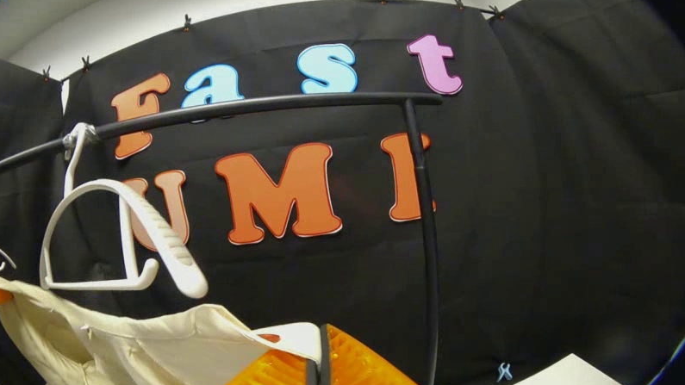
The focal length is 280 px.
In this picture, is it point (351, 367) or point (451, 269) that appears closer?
point (351, 367)

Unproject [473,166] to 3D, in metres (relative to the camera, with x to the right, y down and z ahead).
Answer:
(0.467, -0.106, 0.900)

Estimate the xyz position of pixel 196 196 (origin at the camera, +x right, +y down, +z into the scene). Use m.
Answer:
(-0.474, 0.013, 0.813)

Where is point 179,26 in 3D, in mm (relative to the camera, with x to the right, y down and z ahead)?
(-672, -834, 825)

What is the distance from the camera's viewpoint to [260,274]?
0.83 meters

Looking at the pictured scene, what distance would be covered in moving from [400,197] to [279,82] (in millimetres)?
589

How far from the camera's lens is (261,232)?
2.740ft

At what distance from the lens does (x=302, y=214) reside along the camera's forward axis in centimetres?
84.0

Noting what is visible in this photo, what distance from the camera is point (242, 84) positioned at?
2.736 ft

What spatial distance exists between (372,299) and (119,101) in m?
1.28

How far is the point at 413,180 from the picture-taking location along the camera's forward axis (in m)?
0.87

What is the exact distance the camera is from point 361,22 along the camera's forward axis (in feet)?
2.93

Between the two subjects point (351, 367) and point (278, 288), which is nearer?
point (351, 367)

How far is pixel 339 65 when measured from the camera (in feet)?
2.84

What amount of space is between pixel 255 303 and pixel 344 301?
30.3cm

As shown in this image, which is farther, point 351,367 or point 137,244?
point 137,244

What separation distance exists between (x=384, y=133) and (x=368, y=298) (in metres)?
0.62

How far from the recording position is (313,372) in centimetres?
8.7

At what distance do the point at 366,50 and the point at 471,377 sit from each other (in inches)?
65.00

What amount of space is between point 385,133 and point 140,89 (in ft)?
3.10

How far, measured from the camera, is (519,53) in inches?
35.35
